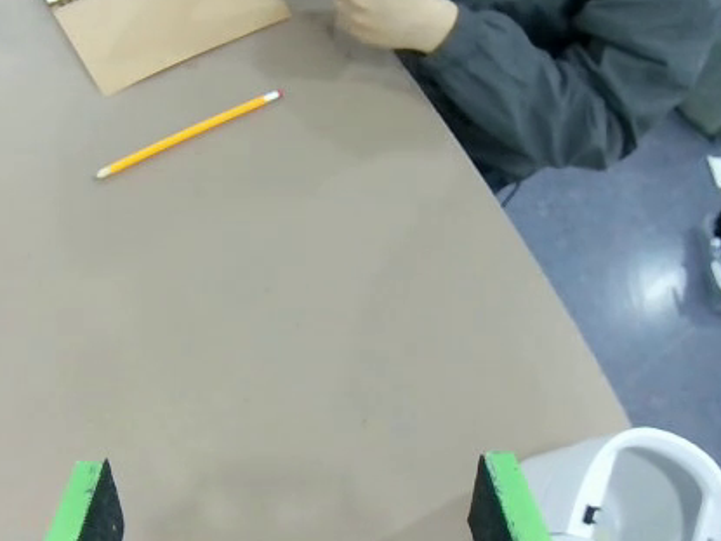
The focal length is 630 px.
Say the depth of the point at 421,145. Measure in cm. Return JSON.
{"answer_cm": 57.0}
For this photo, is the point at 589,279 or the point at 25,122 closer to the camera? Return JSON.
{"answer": "point at 25,122"}
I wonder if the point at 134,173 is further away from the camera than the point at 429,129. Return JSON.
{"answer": false}
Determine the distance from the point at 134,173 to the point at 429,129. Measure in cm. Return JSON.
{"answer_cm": 27.0}
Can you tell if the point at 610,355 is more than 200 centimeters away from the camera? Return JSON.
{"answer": false}
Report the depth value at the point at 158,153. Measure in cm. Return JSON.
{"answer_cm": 51.3}
